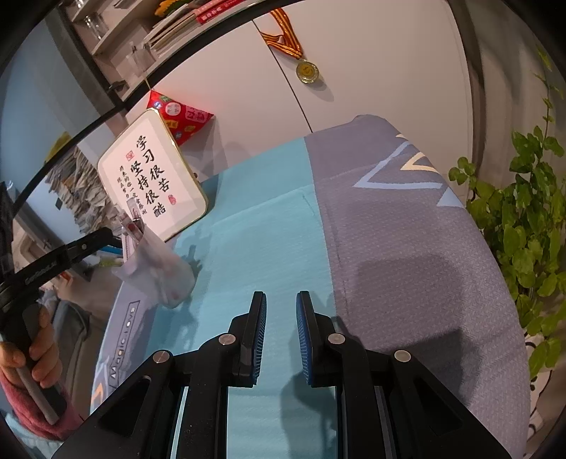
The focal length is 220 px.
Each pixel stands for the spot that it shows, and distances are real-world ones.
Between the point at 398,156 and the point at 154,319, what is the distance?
0.41 m

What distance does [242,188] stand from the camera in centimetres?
37.1

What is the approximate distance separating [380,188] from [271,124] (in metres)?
0.45

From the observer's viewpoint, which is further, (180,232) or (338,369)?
(180,232)

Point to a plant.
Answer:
(524, 226)

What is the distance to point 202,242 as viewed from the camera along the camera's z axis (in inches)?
12.73

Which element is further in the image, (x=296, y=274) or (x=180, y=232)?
(x=180, y=232)

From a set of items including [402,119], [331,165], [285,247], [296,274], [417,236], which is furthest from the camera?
[402,119]

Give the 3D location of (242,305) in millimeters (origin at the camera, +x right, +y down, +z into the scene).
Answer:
(-40, 67, 215)

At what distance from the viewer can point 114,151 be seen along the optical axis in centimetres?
31.7

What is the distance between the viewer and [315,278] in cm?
19.8

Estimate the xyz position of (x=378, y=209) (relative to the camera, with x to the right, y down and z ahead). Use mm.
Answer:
(103, -34, 213)

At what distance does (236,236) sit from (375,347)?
221 millimetres

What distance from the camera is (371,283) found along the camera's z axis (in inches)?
6.65

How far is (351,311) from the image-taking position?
0.532ft

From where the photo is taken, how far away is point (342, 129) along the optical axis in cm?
36.3

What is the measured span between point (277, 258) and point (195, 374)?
0.18 m

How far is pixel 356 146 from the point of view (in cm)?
30.5
